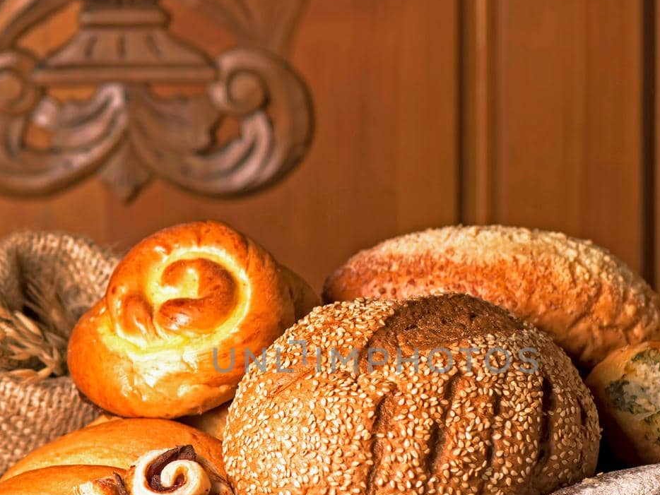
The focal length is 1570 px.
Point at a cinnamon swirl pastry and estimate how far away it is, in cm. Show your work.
Location: (182, 320)
Edges: (80, 388), (275, 262)
Size in pixels = √((275 − 80)² + (388 − 262)²) = 232 px
True size ≈ 13.8 cm
Depth = focal length × true size ÷ size in pixels = 1570 × 13.8 ÷ 232 = 93.4 cm
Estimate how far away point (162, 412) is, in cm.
93.0
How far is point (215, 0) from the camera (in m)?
1.549
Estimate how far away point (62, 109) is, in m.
1.543
